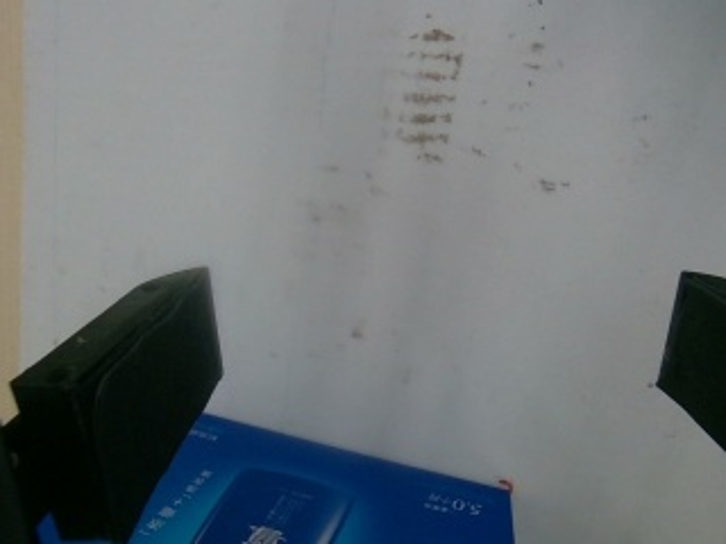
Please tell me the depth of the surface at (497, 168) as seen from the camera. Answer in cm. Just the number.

27.2

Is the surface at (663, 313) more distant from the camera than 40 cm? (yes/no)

no

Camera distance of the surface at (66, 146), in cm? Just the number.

32.9

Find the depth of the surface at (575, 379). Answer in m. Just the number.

0.282

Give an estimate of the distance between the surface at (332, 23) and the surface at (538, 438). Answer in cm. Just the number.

27.3

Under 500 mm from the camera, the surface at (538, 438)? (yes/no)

yes

